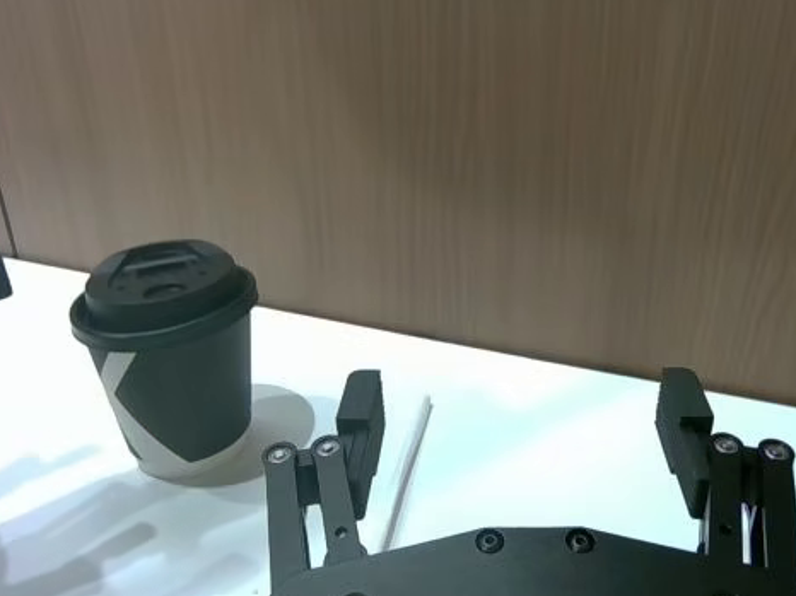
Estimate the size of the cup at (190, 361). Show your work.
Physical size ~ 12.4 cm
Edge pixels: (136, 248), (235, 454)
Size in the image = sqrt((235 - 136)**2 + (454 - 248)**2) = 229 px
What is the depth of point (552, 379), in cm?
44.4
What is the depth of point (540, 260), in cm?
44.3
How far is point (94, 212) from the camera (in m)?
0.568
